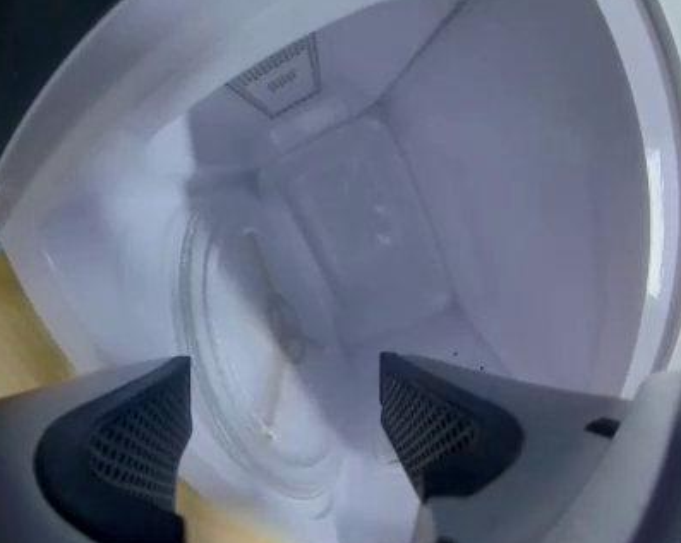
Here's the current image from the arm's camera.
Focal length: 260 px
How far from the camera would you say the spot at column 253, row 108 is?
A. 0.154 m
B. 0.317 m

A

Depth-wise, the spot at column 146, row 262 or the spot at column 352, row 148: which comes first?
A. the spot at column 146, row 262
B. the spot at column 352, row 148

A

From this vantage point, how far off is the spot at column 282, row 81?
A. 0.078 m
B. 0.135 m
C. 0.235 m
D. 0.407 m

B

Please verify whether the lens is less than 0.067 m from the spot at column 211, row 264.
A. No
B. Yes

A

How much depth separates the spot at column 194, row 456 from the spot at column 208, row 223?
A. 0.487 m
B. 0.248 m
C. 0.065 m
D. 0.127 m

C

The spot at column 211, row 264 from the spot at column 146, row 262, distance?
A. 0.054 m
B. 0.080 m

A

